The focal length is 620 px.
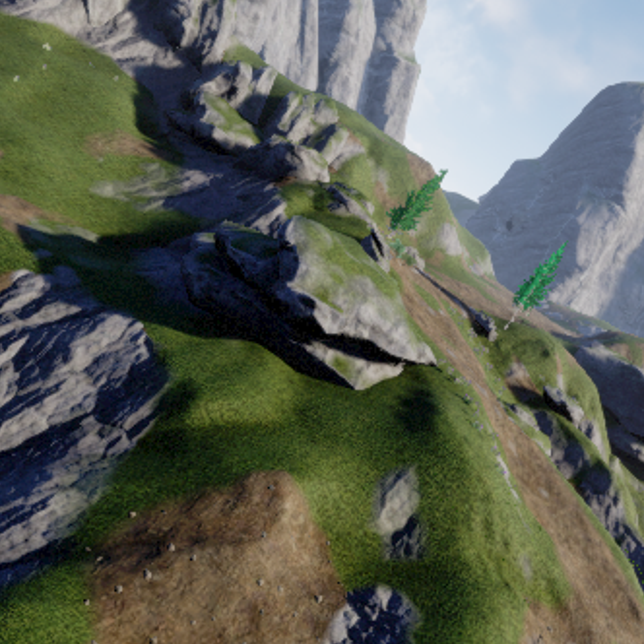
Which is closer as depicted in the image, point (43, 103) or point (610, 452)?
point (43, 103)

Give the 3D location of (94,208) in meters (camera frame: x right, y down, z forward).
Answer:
(-17.25, -8.97, 49.09)

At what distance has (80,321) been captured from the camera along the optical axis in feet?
113

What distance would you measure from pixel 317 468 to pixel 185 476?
585 cm

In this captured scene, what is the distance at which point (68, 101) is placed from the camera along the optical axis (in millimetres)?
57663

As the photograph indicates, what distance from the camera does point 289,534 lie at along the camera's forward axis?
26475 millimetres

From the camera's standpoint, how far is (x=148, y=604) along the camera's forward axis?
21.9 meters

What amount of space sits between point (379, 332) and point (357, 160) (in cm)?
3851

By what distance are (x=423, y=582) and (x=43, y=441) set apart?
1745 centimetres

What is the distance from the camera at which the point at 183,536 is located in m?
24.7

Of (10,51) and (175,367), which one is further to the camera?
(10,51)

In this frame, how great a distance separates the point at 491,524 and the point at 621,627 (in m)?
8.66

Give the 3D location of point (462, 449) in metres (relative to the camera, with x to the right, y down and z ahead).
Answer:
(7.43, 6.46, 32.49)

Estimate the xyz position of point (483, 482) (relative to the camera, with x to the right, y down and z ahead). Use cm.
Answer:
(830, 794, 3165)

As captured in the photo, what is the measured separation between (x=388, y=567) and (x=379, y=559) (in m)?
0.53

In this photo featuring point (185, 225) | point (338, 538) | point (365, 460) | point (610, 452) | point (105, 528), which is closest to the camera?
point (105, 528)

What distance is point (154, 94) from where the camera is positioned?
67575 millimetres

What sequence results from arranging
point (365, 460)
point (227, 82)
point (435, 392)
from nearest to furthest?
point (365, 460) < point (435, 392) < point (227, 82)

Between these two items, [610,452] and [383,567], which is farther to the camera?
[610,452]

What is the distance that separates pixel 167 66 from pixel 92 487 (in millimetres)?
56929

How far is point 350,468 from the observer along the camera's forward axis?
30458 mm

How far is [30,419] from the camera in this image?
29859 millimetres

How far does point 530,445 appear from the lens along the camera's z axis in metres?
42.8
